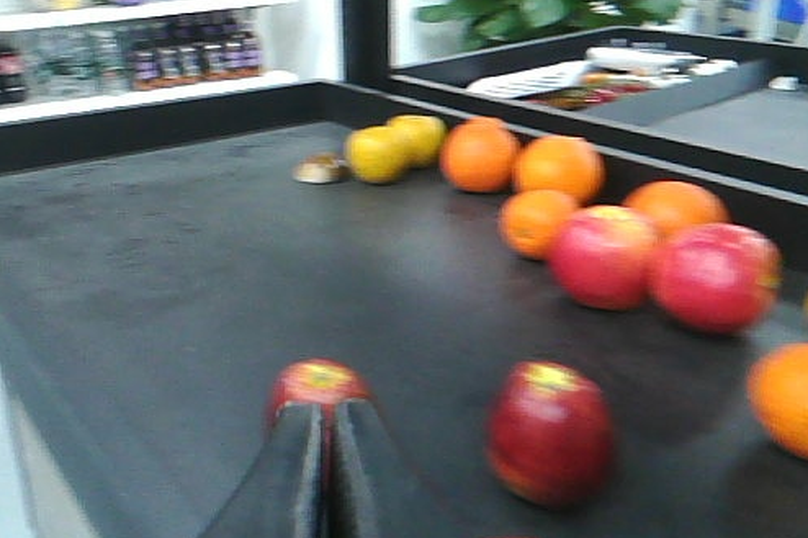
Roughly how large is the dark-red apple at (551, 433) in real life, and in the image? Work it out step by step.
Real size: about 8.7 cm
Opposite edges: (551, 362), (551, 507)
Size in pixels = 507 - 362 = 145 px
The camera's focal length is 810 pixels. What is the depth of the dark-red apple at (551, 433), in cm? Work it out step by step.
Depth = focal length * real size / size in pixels = 810 * 8.7 / 145 = 48.6 cm
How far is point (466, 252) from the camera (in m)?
0.883
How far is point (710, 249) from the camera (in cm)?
66.5
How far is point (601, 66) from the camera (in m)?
1.666
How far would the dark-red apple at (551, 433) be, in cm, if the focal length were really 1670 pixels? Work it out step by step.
Depth = focal length * real size / size in pixels = 1670 * 8.7 / 145 = 100.2 cm
